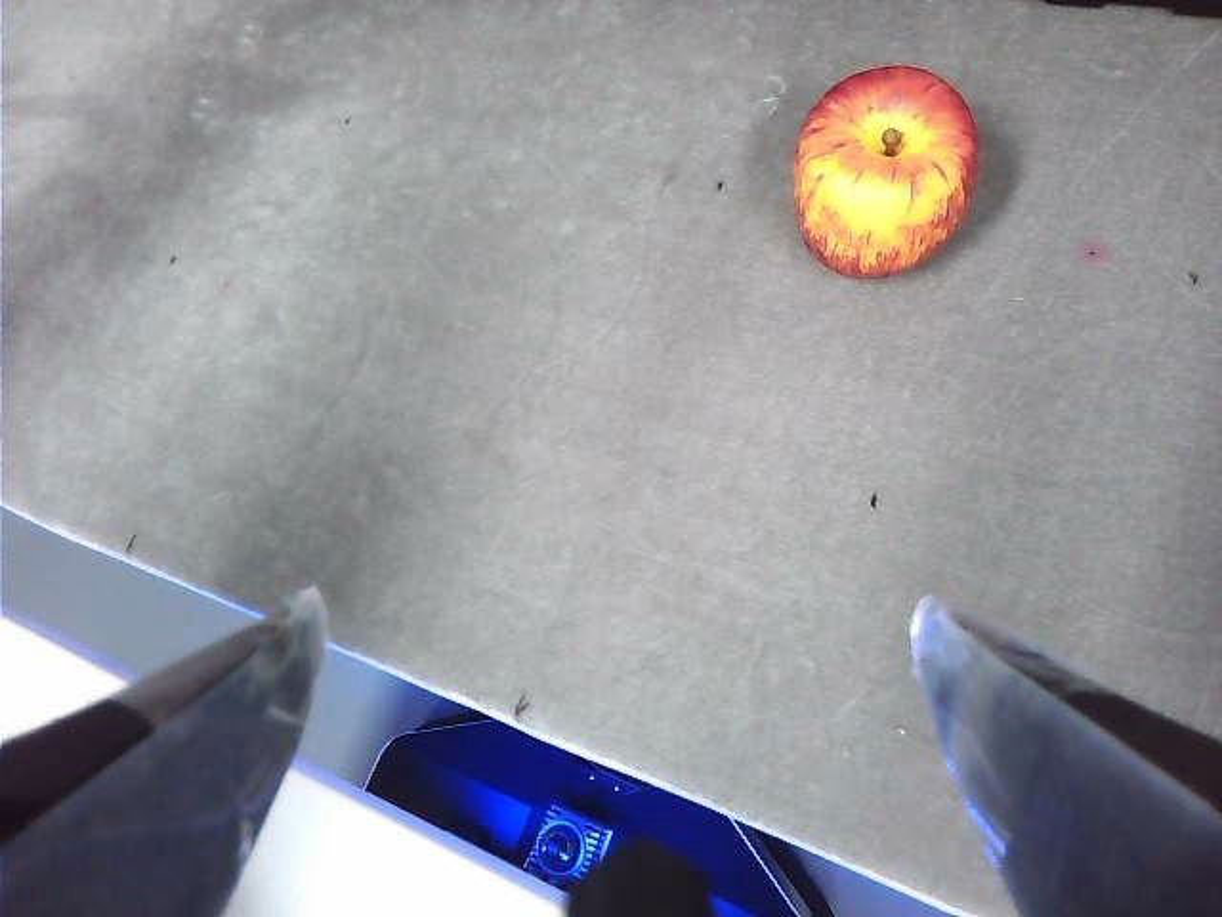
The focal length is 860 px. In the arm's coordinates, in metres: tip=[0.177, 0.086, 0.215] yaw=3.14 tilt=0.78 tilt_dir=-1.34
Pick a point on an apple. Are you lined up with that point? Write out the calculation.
Apple: pixel (886, 167)
Where the gripper would land if it went straight down: (746, 729)
Error right in the picture ≈ 0.065 m
Error up in the picture ≈ 0.186 m
Picture right, in the arm's axes = (cos(yaw), sin(yaw)) = (cos(3.14), sin(3.14)) = (-1.000, 0.002)
Picture up, in the arm's axes = (-sin(yaw), cos(yaw)) = (-0.002, -1.000)
Move = error right * picture right + error up * picture up = 0.065 * (-1.000, 0.002) + 0.186 * (-0.002, -1.000) = (-0.065, -0.186) m
Target = tip + move = (0.177, 0.086) + (-0.065, -0.186) = (0.112, -0.100) m
Length of the move = sqrt((-0.065)^2 + (-0.186)^2) = 0.197 m
Lined up (within 0.02 m)? 0.197 >= 0.02, so no
